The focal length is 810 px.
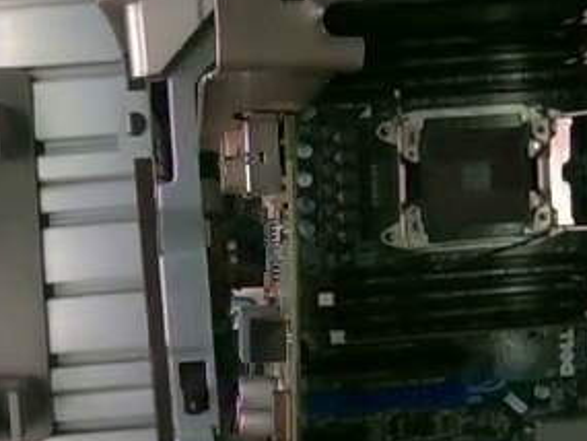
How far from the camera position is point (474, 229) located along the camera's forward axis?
0.45 meters

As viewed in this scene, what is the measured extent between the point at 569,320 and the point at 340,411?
0.13 meters

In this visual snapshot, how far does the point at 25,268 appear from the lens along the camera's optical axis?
438 mm

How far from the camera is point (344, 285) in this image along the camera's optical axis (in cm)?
44.1

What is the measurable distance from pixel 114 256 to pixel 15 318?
0.214 ft

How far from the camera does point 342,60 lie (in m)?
0.14

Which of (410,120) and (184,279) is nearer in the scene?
(184,279)

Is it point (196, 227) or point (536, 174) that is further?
point (536, 174)

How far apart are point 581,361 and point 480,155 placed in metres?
0.13

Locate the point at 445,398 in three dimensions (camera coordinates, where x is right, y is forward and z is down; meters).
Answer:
(0.083, 0.451, 0.099)

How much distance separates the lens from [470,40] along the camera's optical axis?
1.465ft

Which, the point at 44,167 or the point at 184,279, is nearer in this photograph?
the point at 184,279

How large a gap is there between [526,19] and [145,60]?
0.24 metres

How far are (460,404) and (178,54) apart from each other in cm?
26.4

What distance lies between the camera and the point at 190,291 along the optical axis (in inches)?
11.25

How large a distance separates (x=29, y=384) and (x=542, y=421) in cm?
28.5

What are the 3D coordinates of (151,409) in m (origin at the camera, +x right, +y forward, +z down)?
(-0.081, 0.453, 0.108)

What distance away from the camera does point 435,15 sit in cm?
44.4

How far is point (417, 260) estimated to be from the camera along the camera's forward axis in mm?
448

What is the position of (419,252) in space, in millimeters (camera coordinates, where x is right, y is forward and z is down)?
(67, 448, 18)

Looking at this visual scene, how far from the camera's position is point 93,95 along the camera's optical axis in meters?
0.44
